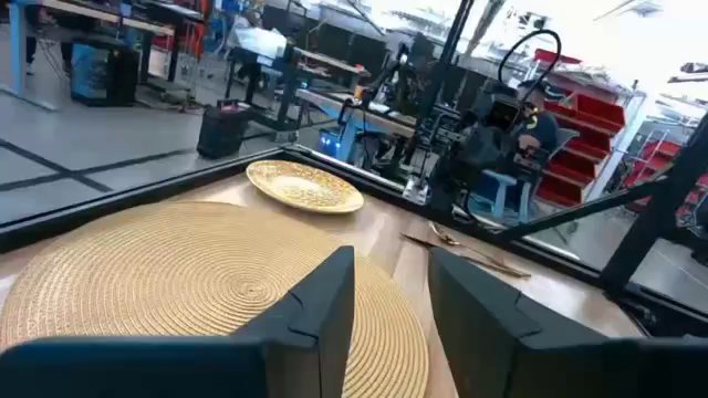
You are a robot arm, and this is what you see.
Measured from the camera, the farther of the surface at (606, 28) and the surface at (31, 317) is the surface at (606, 28).
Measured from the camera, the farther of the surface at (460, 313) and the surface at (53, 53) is the surface at (53, 53).
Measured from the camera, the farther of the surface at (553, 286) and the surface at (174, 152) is the surface at (174, 152).
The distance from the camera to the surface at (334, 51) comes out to 10.5 feet.
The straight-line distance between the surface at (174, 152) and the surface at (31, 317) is 9.6 feet.
